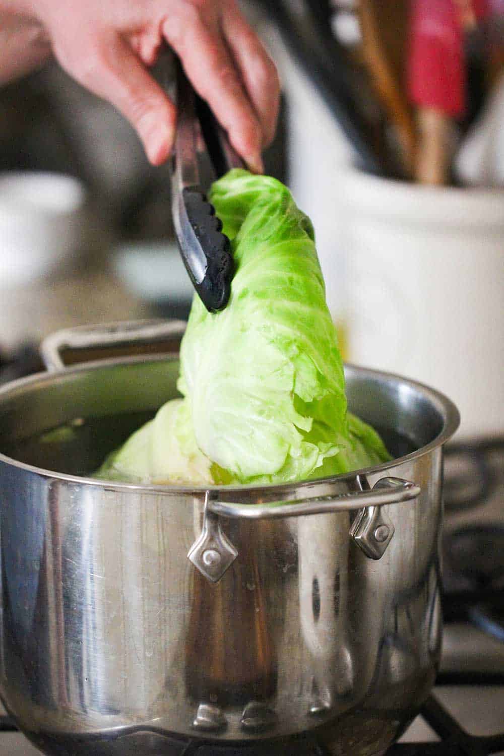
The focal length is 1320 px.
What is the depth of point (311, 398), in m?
0.712
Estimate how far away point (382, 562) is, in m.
0.696
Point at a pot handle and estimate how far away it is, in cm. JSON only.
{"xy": [362, 527], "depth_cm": 67.4}
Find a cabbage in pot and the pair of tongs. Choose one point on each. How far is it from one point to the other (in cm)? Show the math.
Cabbage in pot: pixel (255, 364), depth ≈ 71.2 cm
Pair of tongs: pixel (194, 201), depth ≈ 74.2 cm
Offset across the image ≈ 9.8 cm
Depth offset = 74.2 - 71.2 = 3.0 cm
Distance = sqrt(offset across the image^2 + depth offset^2) = sqrt(9.8^2 + 3.0^2) = 10.2 cm
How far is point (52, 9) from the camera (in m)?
0.938
